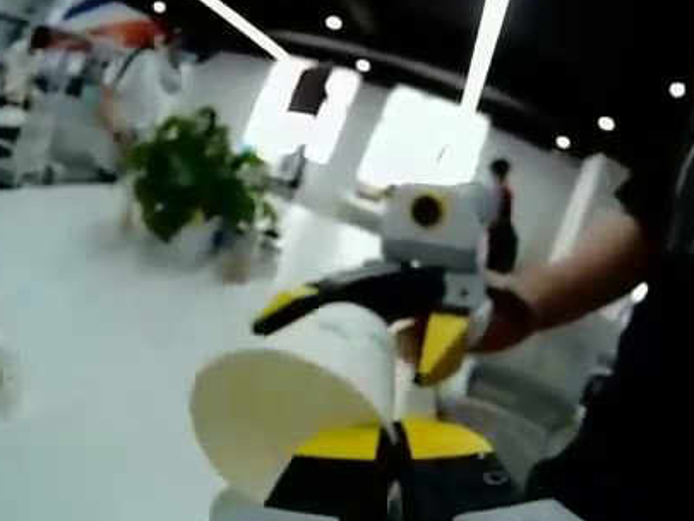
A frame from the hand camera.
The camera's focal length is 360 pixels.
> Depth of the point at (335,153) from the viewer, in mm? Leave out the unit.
5290
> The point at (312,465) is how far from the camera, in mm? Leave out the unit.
81
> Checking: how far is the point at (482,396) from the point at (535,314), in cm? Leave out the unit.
106.5
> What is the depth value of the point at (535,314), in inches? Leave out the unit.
11.7
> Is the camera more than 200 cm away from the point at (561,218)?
yep
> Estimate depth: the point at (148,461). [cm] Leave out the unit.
29.0
